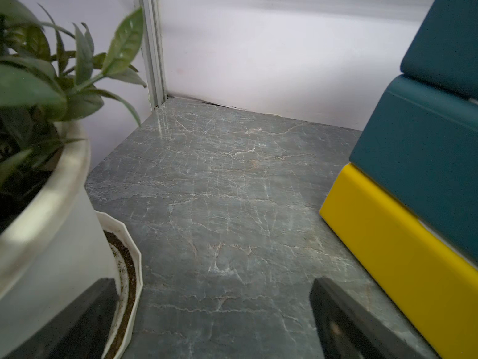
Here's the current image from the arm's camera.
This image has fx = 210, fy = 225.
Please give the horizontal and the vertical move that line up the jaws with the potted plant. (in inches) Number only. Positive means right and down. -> [-1.7, -3.2]
